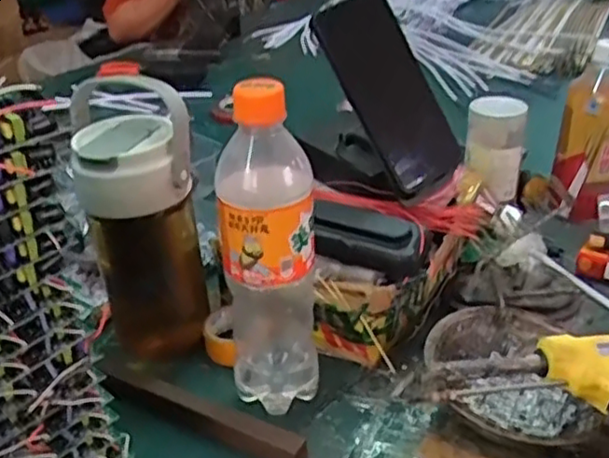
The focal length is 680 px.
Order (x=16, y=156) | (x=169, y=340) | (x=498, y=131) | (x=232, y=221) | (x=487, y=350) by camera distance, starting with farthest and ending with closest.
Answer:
(x=498, y=131), (x=169, y=340), (x=487, y=350), (x=232, y=221), (x=16, y=156)

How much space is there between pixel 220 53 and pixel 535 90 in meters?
0.636

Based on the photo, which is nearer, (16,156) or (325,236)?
(16,156)

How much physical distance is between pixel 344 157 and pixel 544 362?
26.1cm

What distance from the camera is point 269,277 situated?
1.432ft

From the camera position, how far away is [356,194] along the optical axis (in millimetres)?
619

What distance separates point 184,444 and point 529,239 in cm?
37.8

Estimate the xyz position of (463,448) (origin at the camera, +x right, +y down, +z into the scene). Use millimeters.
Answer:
(109, 150, 466)

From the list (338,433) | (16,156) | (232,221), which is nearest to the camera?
(16,156)

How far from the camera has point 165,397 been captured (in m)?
0.496

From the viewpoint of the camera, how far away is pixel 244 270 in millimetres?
437

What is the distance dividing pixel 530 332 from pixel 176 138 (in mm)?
305

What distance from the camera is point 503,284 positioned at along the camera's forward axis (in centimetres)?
61.9

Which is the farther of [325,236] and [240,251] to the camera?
[325,236]

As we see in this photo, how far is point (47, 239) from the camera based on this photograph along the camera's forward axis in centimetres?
34.0

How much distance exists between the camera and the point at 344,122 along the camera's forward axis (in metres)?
0.635

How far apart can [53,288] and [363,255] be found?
25.6 cm

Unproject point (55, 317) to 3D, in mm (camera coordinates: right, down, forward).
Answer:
(-133, 47, 364)

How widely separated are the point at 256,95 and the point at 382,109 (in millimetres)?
199

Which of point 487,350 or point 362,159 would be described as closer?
point 487,350

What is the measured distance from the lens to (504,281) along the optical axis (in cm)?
62.9

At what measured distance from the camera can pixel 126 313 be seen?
552 mm

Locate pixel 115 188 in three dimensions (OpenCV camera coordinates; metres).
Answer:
(-0.133, -0.028, 0.480)
